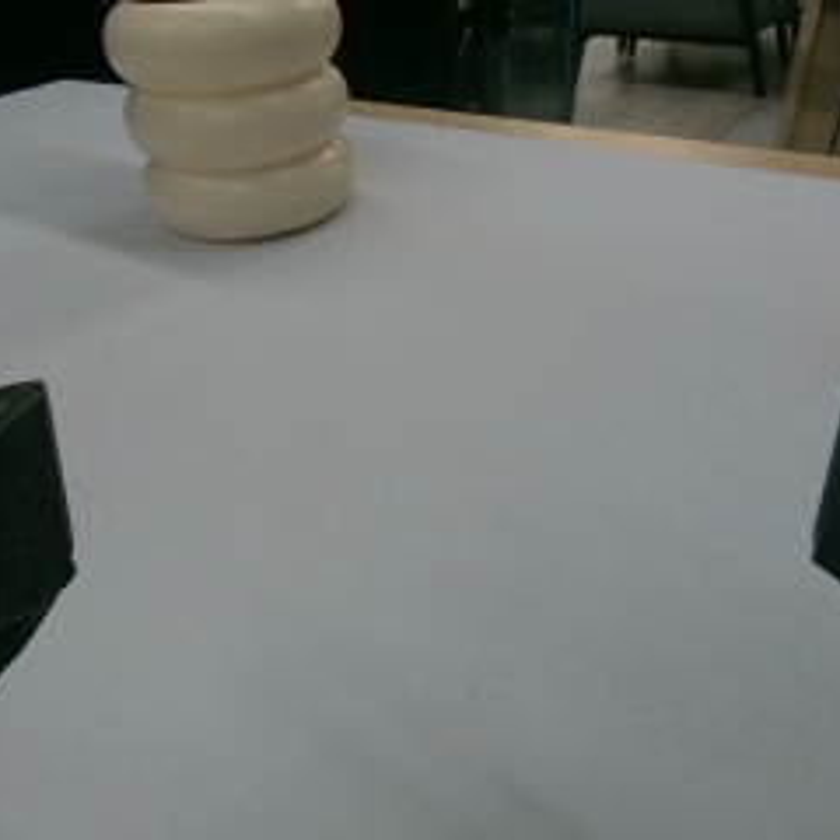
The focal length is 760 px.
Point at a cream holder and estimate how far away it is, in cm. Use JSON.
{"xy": [236, 99], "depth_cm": 31.7}
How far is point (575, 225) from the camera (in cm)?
34.4
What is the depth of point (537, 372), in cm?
25.0
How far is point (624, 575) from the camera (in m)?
0.18
